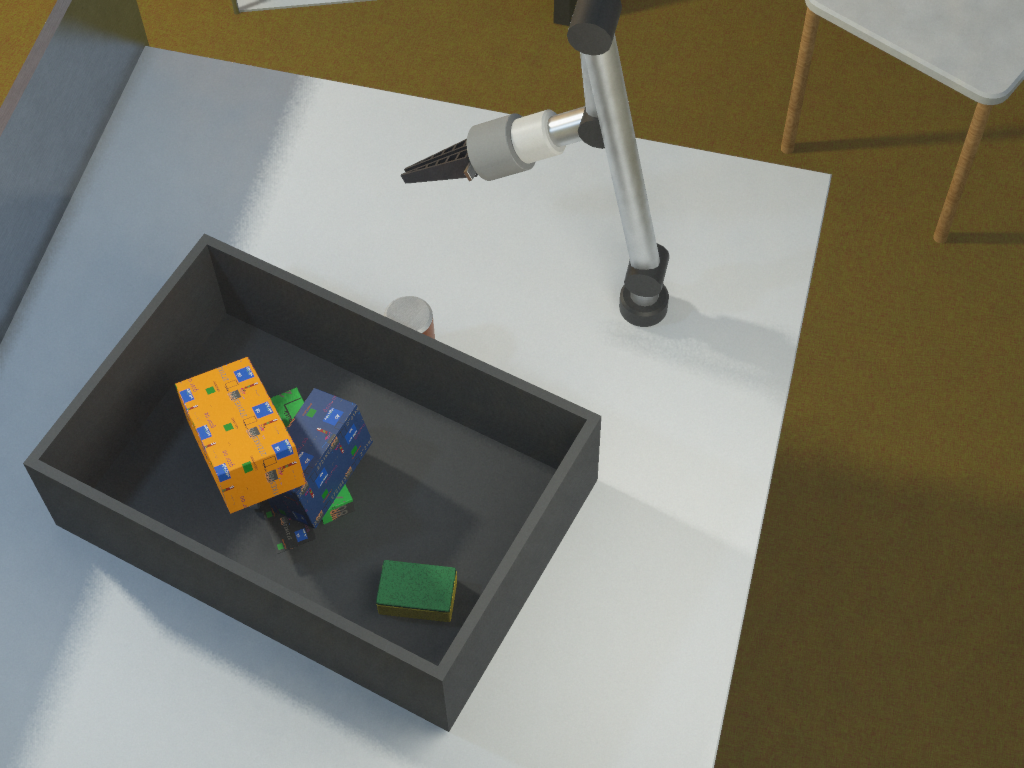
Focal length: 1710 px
<question>How far apart, point to point, are the sponge at (416, 591) and the box at (323, 455) in m?</question>
<answer>0.21 m</answer>
<question>Are the camera and the box at (323, 455) separated by more than 3 m?</question>
<answer>no</answer>
<question>Guess how far the sponge at (416, 591) is from the lens. Answer in m.</question>
<answer>2.16 m</answer>
<question>distance the surface at (98, 64) and the surface at (193, 346)
Answer in m.</question>
<answer>0.49 m</answer>
<question>Please tell me the depth of the surface at (98, 64) as seen from the camera. Answer in m.</question>
<answer>2.54 m</answer>
<question>distance from camera to the surface at (290, 481) in m?</question>
<answer>2.13 m</answer>
<question>Is the surface at (459, 467) at less than 1 m from the camera?</question>
<answer>no</answer>
<question>What is the distance between the surface at (658, 179) and the surface at (459, 467), measured point to point in m?</question>
<answer>0.57 m</answer>
